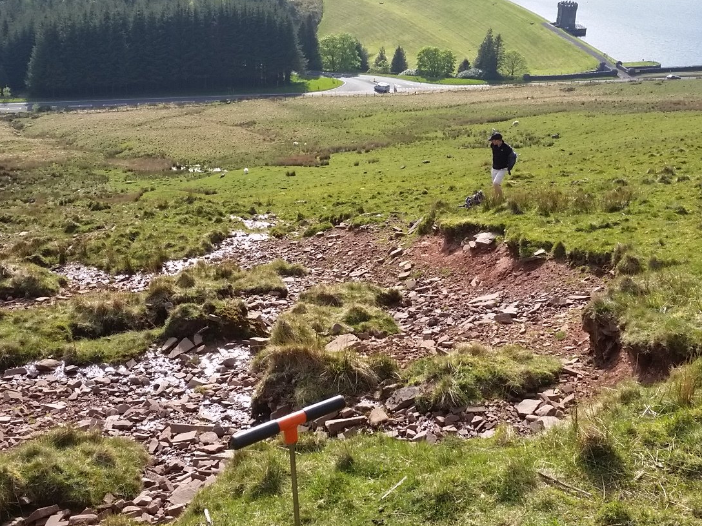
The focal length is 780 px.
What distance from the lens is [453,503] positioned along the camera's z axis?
8.79 meters

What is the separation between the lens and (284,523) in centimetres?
915

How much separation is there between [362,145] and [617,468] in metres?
45.3

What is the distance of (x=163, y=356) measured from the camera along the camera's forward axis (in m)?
15.5

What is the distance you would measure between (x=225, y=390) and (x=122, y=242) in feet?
42.2

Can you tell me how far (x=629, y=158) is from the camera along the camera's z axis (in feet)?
105

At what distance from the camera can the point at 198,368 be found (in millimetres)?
14811

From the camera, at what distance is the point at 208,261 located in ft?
75.1

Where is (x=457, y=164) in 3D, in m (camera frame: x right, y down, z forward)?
(5.30, -4.89, 38.27)

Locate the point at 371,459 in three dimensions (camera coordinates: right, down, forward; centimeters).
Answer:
(27, 253, 1019)

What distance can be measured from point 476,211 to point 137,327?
9.78m

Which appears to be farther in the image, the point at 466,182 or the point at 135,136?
the point at 135,136

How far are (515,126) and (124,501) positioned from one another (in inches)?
1809

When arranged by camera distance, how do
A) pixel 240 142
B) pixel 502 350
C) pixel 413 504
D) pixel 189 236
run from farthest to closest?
pixel 240 142 → pixel 189 236 → pixel 502 350 → pixel 413 504

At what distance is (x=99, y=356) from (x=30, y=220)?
1781 centimetres

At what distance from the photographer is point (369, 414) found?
39.0 feet

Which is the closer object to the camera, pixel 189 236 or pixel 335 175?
pixel 189 236

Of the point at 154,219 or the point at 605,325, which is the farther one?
the point at 154,219

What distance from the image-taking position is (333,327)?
1527 centimetres

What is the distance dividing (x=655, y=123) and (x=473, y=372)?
38833mm

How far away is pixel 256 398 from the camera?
13092mm

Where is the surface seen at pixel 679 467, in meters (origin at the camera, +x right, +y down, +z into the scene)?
(3.61, 2.24, 8.56)

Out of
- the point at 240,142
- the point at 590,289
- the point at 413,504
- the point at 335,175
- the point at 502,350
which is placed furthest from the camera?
the point at 240,142
